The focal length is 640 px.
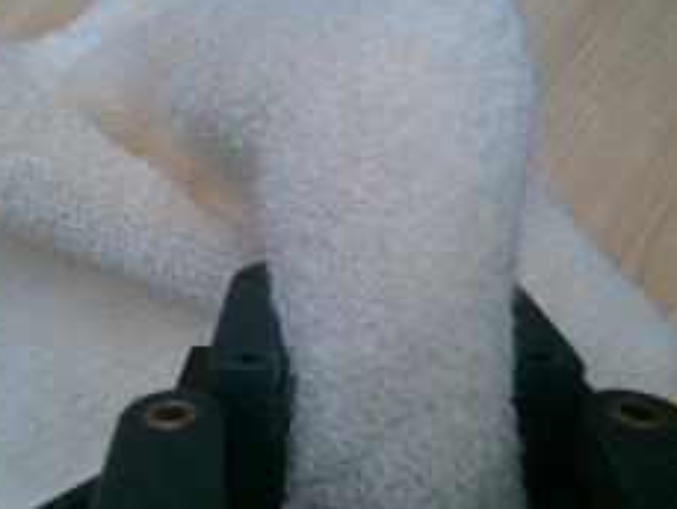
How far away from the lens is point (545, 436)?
0.080 m

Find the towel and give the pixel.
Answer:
[385,143]

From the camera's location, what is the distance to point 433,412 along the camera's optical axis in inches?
3.03

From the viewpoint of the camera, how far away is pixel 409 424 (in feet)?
0.250

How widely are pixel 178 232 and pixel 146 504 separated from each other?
0.082 metres

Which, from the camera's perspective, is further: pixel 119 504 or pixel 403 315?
pixel 403 315

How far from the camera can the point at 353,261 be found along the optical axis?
87mm

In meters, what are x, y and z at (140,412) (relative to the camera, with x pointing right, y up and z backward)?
(-0.023, -0.018, -0.072)

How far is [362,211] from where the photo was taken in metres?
0.090

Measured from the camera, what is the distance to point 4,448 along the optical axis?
178 millimetres

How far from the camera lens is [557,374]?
80 mm

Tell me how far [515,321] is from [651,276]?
0.156 meters

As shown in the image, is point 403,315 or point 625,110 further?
point 625,110

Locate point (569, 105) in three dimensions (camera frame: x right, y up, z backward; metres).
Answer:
(0.085, 0.055, -0.245)

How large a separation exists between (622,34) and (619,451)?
0.232 m

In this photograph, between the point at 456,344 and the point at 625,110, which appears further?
the point at 625,110

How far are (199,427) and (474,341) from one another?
0.116 ft

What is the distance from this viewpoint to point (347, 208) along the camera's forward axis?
91 millimetres
